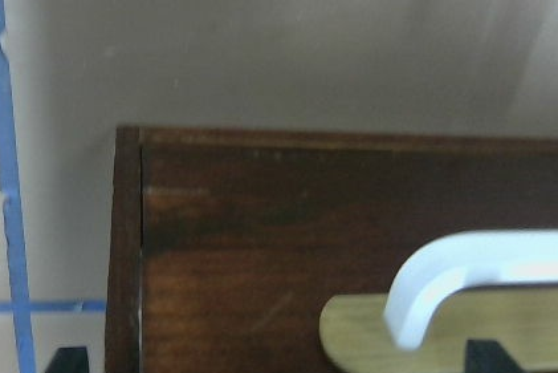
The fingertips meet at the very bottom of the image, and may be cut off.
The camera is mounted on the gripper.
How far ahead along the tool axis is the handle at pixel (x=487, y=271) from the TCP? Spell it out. Forty-two millimetres
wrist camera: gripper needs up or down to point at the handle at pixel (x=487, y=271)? Up
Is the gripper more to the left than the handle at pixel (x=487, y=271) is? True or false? True
